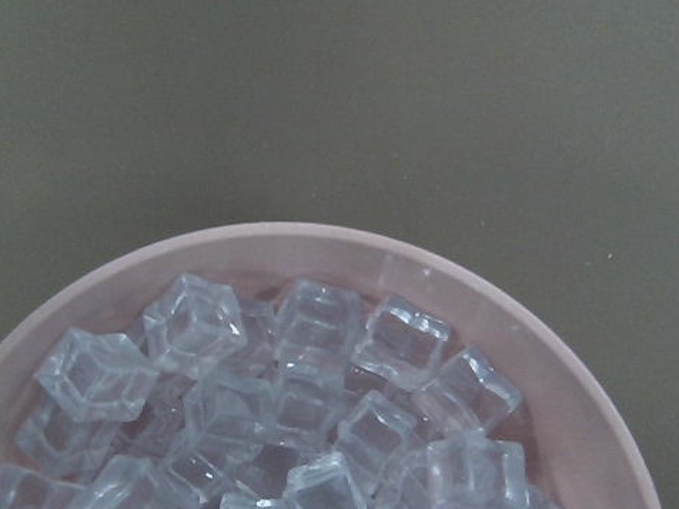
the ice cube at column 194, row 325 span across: 3.4 cm
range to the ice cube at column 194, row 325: 21.3 cm
